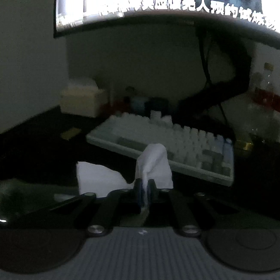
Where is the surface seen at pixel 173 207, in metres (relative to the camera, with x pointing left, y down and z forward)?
(-0.015, 0.031, 0.071)

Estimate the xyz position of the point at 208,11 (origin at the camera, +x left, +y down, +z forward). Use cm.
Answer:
(-11.1, -21.2, 19.0)

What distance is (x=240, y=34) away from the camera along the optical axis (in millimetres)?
190

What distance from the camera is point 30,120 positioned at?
460mm

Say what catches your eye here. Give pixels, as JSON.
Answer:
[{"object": "keyboard", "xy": [167, 145]}, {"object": "crumpled white tissue", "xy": [154, 166]}]

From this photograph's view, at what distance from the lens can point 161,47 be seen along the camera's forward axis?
1.555 ft

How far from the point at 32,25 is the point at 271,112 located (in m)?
1.08

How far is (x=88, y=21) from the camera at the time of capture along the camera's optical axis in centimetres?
27.1

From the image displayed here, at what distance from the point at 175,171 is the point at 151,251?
9.87 inches

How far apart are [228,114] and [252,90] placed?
0.12m

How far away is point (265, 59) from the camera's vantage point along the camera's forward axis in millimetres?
343

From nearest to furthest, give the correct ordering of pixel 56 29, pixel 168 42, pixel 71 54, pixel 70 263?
pixel 70 263, pixel 56 29, pixel 168 42, pixel 71 54

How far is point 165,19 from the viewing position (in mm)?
224

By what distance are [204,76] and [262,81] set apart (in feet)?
0.62

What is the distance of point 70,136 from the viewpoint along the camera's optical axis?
372 mm

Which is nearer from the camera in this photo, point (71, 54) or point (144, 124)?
point (144, 124)

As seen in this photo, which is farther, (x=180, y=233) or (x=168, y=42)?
(x=168, y=42)

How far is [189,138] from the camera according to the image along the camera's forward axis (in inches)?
13.56
